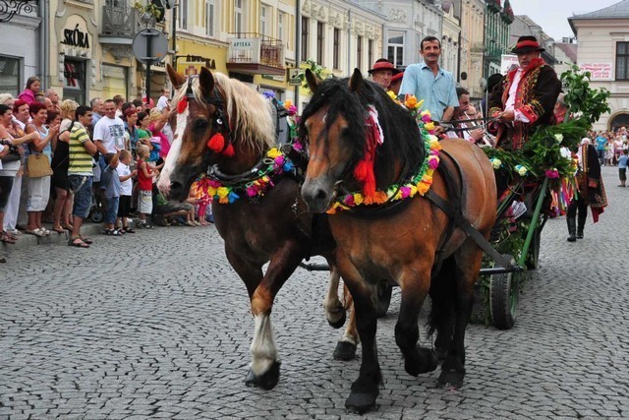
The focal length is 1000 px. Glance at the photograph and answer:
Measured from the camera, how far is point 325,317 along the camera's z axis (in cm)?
789

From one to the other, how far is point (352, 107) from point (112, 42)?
22.8 metres

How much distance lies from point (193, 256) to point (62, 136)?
2771 millimetres

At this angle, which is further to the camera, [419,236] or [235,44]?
[235,44]

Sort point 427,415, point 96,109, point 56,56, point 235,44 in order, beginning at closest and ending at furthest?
point 427,415, point 96,109, point 56,56, point 235,44

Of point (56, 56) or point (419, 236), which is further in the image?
point (56, 56)

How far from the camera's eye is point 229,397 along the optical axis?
5.64 meters

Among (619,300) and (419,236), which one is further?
(619,300)

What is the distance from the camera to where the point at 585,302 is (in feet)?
30.6

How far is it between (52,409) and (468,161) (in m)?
3.01

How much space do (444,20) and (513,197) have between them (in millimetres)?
60468

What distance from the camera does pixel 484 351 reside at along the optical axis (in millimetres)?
7016

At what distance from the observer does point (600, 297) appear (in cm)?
963

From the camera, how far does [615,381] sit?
20.3 ft

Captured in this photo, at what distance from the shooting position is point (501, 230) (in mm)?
8266

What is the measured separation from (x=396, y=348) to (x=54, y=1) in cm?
2009

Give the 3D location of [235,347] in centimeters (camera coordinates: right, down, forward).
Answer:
(-55, 96, 695)

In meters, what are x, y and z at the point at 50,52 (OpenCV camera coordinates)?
(-6.50, -3.87, 24.59)

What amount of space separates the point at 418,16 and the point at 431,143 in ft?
179

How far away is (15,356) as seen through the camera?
663 centimetres

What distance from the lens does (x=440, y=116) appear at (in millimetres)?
8461

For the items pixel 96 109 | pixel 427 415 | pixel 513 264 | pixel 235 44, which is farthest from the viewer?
pixel 235 44

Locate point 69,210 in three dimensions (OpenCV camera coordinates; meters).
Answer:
(-3.43, 0.01, 13.95)
